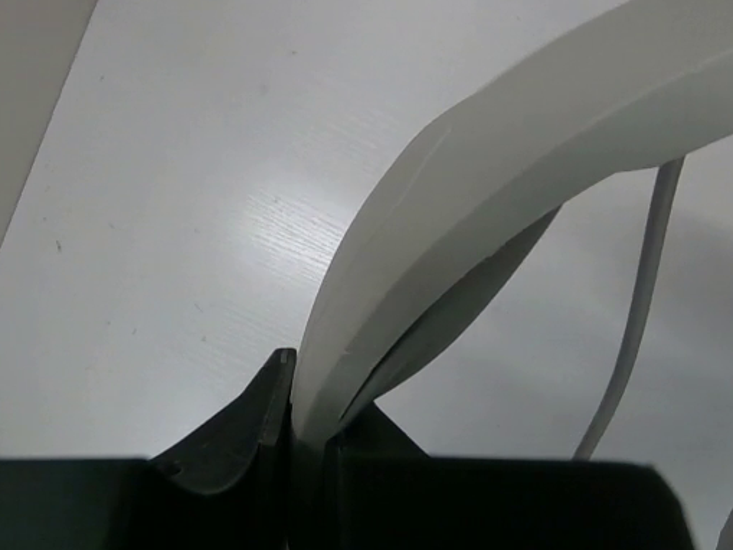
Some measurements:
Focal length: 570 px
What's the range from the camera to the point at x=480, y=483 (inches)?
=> Roughly 1.3 in from the viewpoint.
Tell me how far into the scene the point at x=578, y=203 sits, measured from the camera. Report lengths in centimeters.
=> Depth: 38.8 cm.
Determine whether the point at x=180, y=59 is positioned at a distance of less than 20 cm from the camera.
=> no
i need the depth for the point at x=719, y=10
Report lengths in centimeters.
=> About 6.9 cm.
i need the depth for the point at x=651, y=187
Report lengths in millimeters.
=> It's roughly 383 mm from the lens.
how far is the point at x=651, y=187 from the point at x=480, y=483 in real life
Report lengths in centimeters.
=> Around 40.0 cm, point to point.
